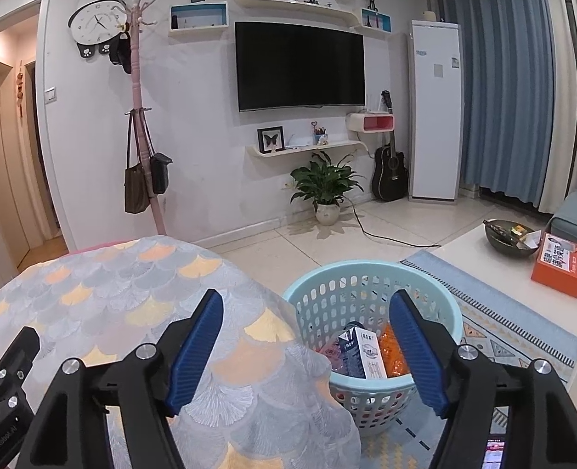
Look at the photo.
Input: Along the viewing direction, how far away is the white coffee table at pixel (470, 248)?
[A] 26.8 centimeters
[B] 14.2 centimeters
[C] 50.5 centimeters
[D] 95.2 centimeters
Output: [D]
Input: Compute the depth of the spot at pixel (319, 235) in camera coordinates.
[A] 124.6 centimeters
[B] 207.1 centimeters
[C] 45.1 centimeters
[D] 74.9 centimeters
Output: [B]
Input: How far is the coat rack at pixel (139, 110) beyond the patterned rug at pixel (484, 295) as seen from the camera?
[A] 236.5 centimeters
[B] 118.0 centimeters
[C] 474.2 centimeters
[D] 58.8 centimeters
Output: [D]
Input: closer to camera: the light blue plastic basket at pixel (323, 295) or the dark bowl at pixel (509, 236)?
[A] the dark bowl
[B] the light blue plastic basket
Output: [B]
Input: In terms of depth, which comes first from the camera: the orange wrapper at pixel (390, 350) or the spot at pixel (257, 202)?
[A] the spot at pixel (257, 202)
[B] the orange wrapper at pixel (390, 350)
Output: [B]
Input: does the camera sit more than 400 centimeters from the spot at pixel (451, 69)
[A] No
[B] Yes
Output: [A]
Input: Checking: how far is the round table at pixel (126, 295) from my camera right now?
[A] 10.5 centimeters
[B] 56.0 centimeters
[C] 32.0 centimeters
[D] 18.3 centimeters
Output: [C]
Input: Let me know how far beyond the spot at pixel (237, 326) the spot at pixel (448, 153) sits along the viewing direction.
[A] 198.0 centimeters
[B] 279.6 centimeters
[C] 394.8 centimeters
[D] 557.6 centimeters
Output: [A]
